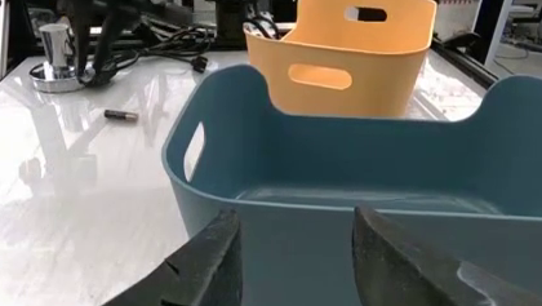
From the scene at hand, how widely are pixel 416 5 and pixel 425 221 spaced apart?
0.406 metres

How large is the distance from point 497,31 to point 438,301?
8.481 feet

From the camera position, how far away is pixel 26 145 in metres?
0.453

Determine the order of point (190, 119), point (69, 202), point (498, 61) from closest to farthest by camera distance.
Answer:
point (190, 119) → point (69, 202) → point (498, 61)

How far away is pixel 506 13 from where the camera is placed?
2.215m

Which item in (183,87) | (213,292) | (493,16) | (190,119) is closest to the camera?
(213,292)

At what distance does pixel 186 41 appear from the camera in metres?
0.714

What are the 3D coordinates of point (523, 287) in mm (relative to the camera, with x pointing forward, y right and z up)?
(207, 125, -66)

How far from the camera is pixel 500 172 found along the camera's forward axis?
0.346 m

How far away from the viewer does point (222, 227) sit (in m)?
0.091

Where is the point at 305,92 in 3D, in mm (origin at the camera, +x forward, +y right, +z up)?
(401, 32, 57)

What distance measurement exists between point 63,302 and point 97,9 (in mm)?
286

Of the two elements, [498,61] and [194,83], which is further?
[498,61]

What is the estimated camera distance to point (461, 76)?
24.60 inches

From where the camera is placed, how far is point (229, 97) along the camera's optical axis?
0.325 m

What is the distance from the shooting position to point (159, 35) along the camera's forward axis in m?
0.730

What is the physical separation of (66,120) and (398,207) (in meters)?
0.393

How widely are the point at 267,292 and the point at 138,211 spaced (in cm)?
18.6

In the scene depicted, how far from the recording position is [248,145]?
1.153 feet

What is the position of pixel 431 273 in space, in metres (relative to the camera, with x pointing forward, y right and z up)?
(0.069, 0.027, -0.020)

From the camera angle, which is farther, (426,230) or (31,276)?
(31,276)

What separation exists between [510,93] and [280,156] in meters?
0.187

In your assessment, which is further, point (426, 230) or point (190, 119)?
point (190, 119)
